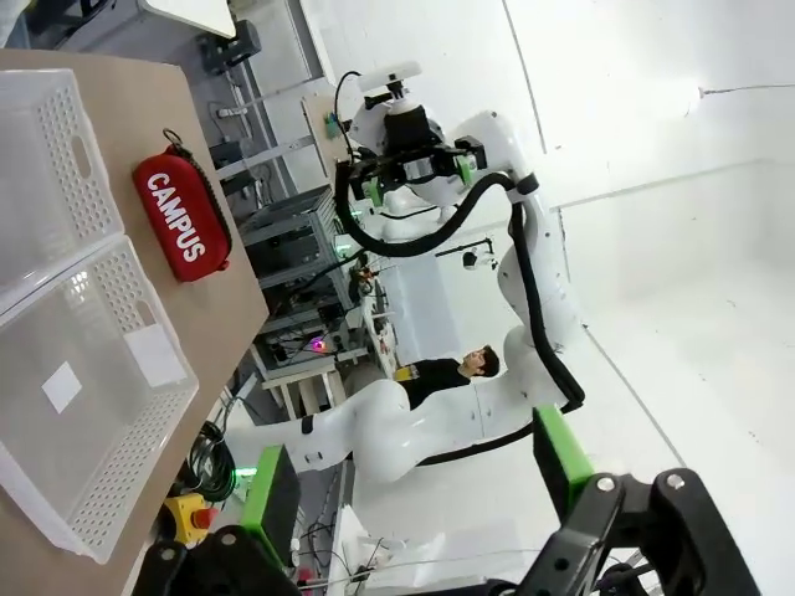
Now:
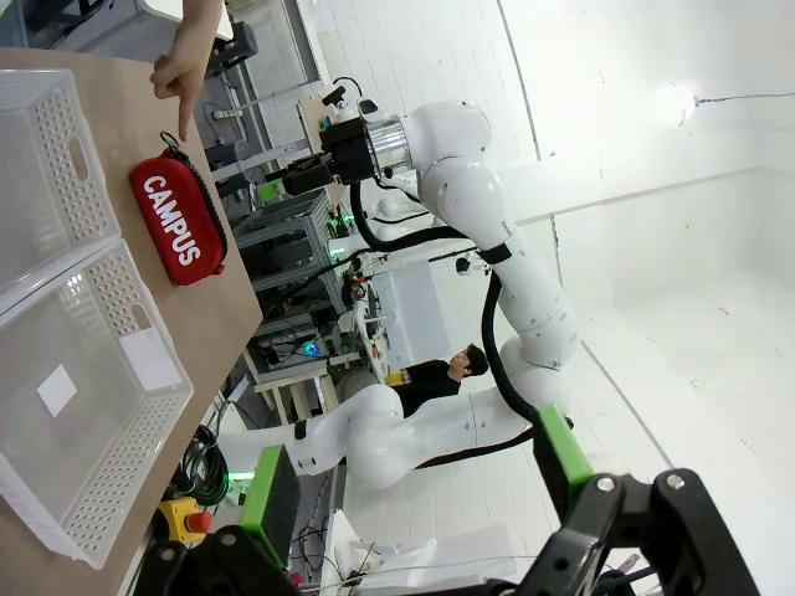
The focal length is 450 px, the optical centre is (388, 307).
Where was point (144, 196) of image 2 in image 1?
[148, 194]
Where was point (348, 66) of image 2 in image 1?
[352, 62]
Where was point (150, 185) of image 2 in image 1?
[154, 182]
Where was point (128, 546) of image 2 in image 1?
[134, 542]
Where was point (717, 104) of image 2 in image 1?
[721, 96]
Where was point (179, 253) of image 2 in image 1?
[184, 250]
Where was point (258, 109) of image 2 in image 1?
[263, 107]
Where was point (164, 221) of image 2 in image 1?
[168, 218]
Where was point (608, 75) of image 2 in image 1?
[612, 67]
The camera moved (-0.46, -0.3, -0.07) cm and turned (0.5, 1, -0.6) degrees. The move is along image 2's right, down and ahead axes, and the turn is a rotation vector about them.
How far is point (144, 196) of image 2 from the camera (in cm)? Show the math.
In image 1: (148, 194)
Lens distortion: too large to triangulate
Estimated depth ≈ 57.4 cm
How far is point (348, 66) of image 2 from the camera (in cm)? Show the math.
In image 1: (352, 62)
Lens distortion: too large to triangulate
Estimated depth ≈ 337.8 cm
